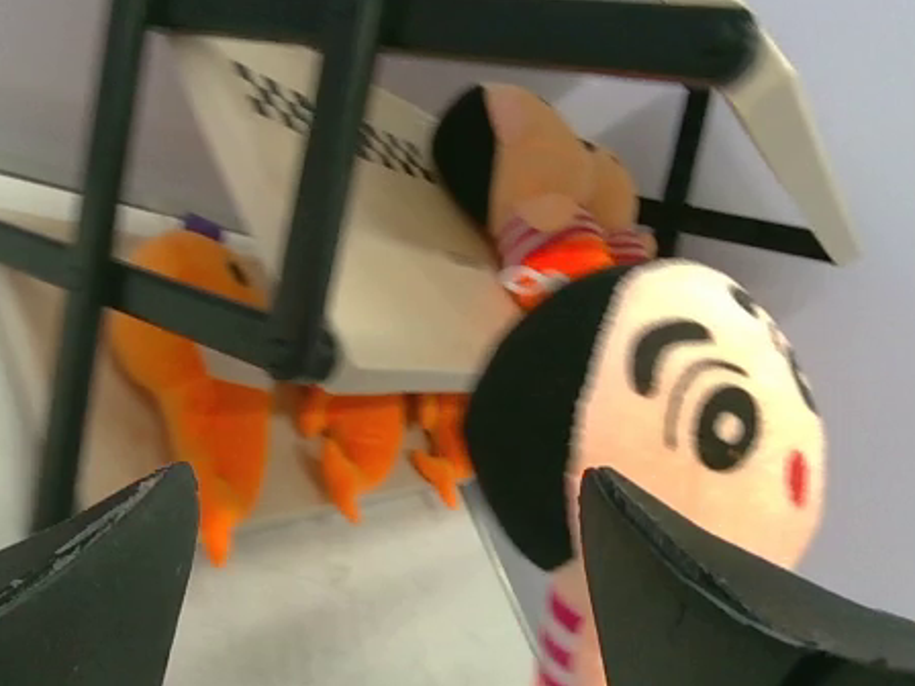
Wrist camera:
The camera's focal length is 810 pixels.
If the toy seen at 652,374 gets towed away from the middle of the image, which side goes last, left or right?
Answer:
left
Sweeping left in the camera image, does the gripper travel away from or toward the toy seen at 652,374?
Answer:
away from
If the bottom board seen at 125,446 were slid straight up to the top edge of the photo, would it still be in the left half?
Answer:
yes
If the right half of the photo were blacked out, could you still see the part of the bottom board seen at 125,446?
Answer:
yes
